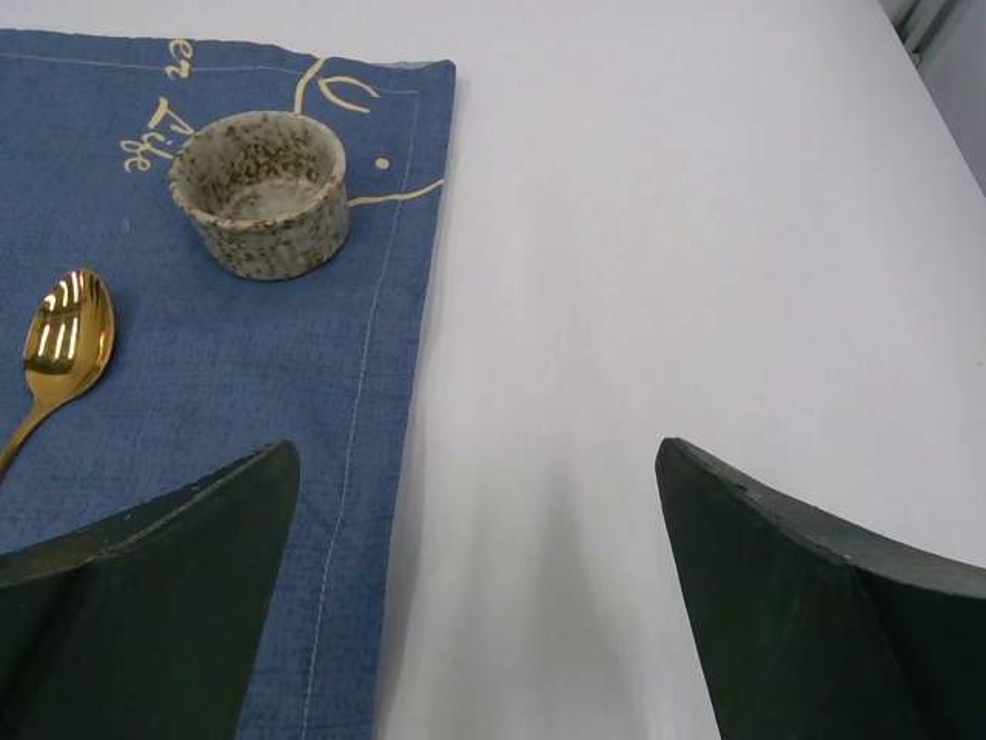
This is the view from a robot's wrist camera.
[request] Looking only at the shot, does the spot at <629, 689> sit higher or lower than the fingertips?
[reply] lower
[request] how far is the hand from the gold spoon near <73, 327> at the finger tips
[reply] around 181 millimetres
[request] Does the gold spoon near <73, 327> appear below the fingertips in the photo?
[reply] no
